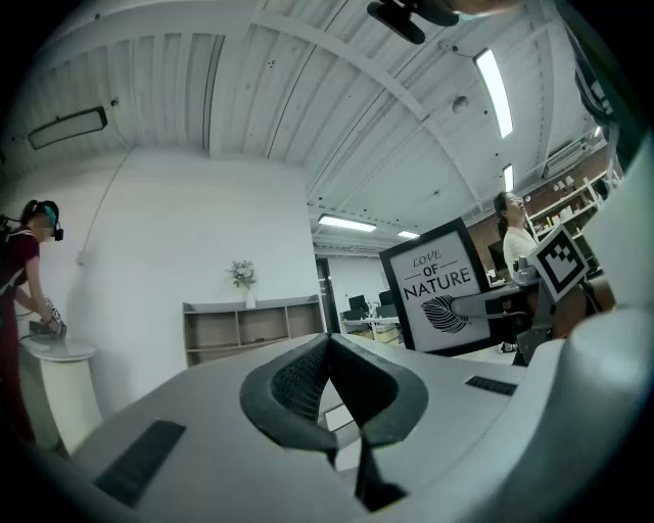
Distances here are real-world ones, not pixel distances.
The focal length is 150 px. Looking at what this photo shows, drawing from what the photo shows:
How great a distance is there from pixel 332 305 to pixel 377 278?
107.55 inches

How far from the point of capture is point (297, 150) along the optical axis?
2.34m

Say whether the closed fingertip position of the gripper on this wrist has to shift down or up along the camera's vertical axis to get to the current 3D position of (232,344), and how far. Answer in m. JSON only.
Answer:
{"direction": "down", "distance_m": 0.740}

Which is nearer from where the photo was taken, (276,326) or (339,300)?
(276,326)

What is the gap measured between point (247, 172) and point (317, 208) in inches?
87.58

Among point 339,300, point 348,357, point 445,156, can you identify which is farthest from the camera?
point 339,300

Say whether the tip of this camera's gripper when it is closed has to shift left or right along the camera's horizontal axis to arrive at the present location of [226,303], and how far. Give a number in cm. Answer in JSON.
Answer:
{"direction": "left", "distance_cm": 97.4}

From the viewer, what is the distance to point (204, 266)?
1.25m

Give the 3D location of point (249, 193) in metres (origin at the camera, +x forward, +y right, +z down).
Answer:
(1.752, -1.025, -0.851)

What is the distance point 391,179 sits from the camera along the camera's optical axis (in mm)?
3300

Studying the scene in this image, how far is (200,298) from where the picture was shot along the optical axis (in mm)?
1148

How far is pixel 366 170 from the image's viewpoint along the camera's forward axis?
2972 mm

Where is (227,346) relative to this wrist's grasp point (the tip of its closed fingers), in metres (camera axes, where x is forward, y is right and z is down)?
(1.028, -0.940, 0.739)

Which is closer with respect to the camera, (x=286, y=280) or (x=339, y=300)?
(x=286, y=280)

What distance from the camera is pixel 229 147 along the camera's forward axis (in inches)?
74.80

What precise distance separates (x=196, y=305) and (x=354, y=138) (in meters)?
3.23

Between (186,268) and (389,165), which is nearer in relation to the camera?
(186,268)

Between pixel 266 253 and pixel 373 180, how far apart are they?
2.97m

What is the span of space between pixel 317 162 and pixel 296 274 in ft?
7.32

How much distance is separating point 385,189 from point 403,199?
0.82 m

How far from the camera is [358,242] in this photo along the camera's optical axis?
235.80 inches

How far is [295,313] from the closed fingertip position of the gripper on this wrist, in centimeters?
163.1

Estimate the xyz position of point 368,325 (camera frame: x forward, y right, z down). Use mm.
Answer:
(5147, 1367, 2336)

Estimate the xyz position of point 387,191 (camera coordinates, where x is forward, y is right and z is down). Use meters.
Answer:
(3.665, 1.500, -1.779)

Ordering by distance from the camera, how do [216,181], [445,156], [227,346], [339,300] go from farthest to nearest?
[339,300]
[445,156]
[216,181]
[227,346]

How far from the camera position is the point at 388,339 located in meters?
4.48

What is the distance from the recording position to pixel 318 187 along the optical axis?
10.637 feet
